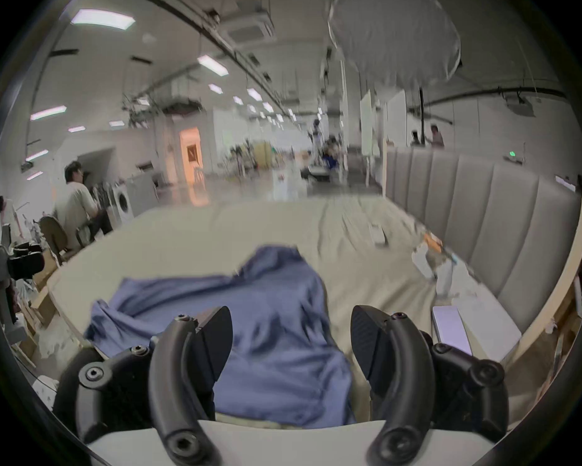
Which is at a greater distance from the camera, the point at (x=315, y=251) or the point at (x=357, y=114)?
The point at (x=357, y=114)
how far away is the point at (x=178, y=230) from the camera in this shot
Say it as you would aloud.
Seventy-eight centimetres
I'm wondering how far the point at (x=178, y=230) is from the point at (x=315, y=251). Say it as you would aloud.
Sixty-nine centimetres
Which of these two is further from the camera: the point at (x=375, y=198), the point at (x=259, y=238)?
The point at (x=375, y=198)
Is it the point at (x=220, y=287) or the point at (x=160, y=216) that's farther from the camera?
The point at (x=160, y=216)
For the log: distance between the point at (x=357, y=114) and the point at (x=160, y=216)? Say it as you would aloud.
Six hundred four centimetres
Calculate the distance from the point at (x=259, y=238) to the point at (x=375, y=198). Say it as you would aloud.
Seventy-nine centimetres
